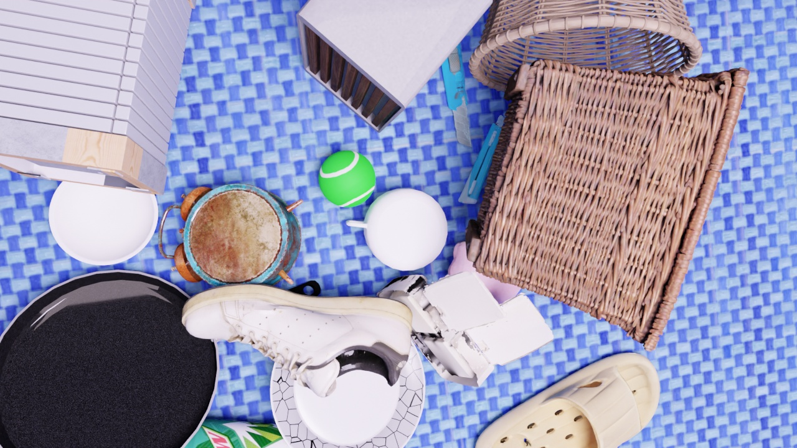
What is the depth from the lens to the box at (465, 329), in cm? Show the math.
Edge pixels: (395, 278), (479, 385)
Actual span across the view ≈ 15.1 cm
Apparent span = √((479 - 395)² + (385 - 278)²) = 136 px
Focal length ≈ 570 px
Depth = focal length · actual span / apparent span = 570 · 15.1 / 136 = 63.3 cm
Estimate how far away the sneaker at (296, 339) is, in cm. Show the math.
Edge pixels: (181, 322), (411, 346)
Actual span across the view ≈ 24.1 cm
Apparent span = √((411 - 181)² + (346 - 322)²) = 231 px
Depth = focal length · actual span / apparent span = 570 · 24.1 / 231 = 59.5 cm
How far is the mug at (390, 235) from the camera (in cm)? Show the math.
Edge pixels: (377, 196), (434, 259)
Actual span across the view ≈ 9.9 cm
Apparent span = √((434 - 377)² + (259 - 196)²) = 85 px
Depth = focal length · actual span / apparent span = 570 · 9.9 / 85 = 66.4 cm
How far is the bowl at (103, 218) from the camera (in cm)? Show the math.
Edge pixels: (48, 219), (158, 219)
Actual span across the view ≈ 12.2 cm
Apparent span = 158 - 48 = 110 px
Depth = focal length · actual span / apparent span = 570 · 12.2 / 110 = 63.2 cm
